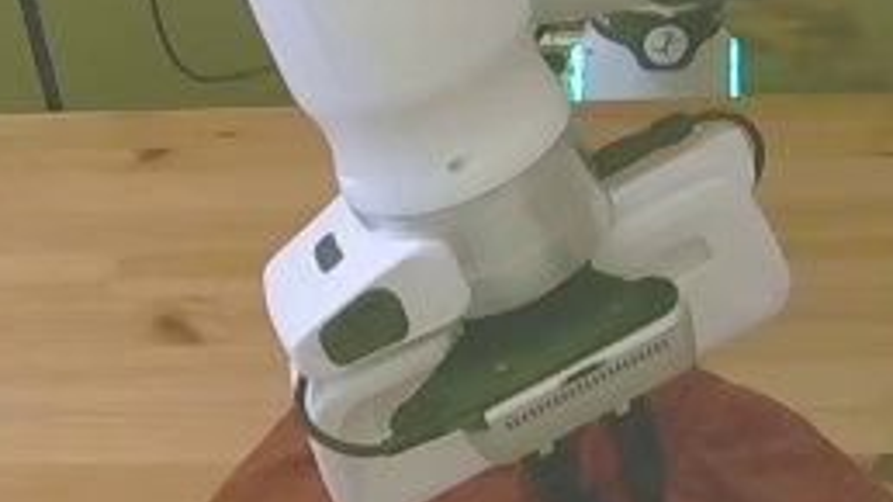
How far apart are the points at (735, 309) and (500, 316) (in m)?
0.103
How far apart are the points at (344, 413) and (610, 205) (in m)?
0.127
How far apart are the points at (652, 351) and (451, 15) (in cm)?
17.8
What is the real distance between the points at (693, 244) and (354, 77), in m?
0.163
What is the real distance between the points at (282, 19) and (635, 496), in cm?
26.7
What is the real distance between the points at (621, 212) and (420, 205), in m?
0.089
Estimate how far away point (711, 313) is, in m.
0.531
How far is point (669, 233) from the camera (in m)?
0.510
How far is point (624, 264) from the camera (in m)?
0.513
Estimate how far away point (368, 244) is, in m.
0.481
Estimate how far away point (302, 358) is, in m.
0.474
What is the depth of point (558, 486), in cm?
55.7
